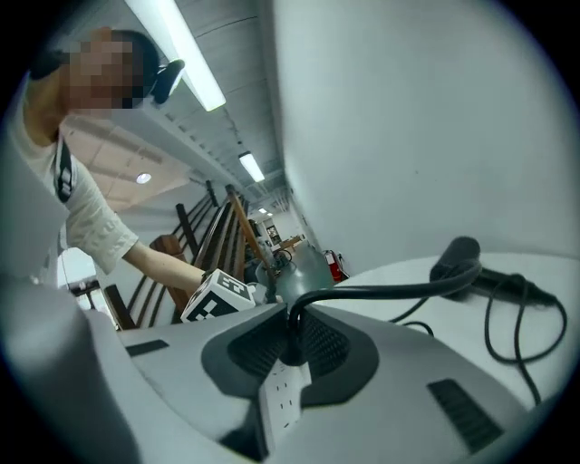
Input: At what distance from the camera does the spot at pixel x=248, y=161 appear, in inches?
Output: That's 82.5in.
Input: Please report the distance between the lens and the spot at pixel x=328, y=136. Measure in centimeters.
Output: Approximately 68.4cm.
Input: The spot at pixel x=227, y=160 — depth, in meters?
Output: About 2.288m.
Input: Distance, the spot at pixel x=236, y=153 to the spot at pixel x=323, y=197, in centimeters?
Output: They're about 193.6cm apart.
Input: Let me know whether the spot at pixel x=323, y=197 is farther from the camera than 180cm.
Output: No
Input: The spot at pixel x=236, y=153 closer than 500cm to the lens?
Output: Yes
